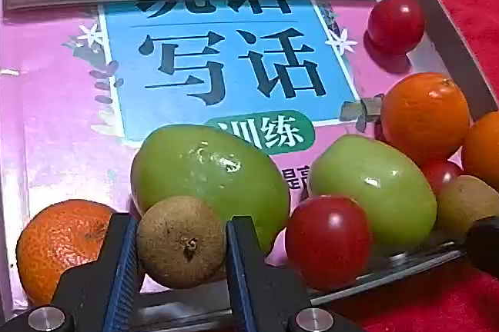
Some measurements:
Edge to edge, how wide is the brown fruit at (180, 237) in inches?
0.8 in
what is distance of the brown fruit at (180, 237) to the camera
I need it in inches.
4.3 in
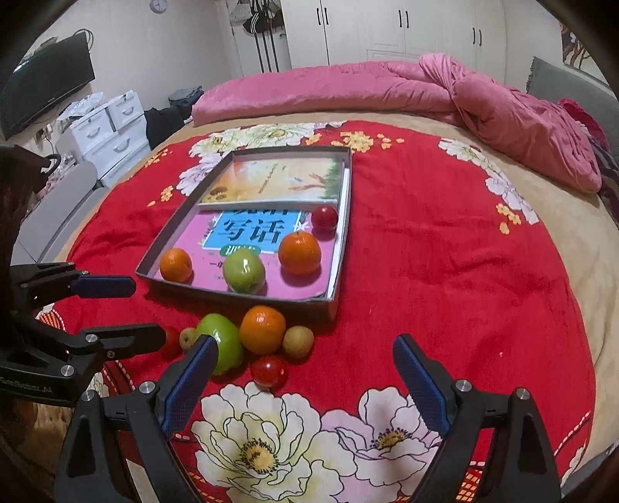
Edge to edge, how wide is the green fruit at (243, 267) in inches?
1.5 in
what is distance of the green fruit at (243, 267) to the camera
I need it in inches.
8.0 in
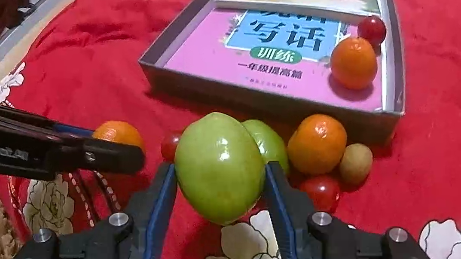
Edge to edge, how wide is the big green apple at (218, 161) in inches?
1.5 in
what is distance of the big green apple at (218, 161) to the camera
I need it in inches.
4.0 in
